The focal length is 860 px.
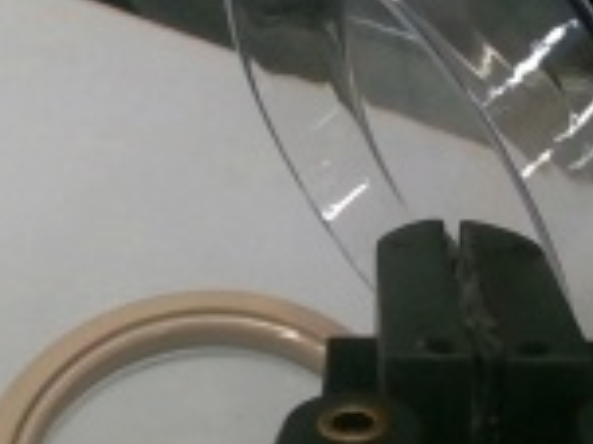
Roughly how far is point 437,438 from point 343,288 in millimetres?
218

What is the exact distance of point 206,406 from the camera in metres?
0.26

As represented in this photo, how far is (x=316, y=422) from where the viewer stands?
76mm

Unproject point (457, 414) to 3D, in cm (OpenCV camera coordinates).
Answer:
(1.6, 1.9, 8.3)

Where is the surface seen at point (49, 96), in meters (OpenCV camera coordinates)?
(-0.099, -0.050, 0.369)

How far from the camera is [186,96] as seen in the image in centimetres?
37.4

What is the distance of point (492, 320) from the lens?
3.57 inches

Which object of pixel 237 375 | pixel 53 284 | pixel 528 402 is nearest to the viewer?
pixel 528 402

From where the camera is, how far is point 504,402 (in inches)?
3.23

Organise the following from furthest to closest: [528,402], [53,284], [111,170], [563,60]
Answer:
[111,170] → [53,284] → [563,60] → [528,402]

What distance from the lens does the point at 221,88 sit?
0.38 metres

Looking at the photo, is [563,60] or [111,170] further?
[111,170]

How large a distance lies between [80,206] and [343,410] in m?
0.26

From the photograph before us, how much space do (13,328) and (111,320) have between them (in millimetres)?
128

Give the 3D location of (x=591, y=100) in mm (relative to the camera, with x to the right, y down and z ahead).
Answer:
(41, -17, 118)

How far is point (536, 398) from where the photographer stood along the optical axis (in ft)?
0.27

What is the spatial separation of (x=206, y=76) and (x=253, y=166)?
6.2 centimetres

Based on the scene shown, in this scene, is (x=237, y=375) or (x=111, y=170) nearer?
(x=237, y=375)

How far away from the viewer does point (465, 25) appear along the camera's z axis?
0.11 metres

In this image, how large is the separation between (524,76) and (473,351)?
0.04 m

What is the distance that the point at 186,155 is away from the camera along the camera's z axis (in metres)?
0.35

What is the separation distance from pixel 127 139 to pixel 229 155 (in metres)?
0.04
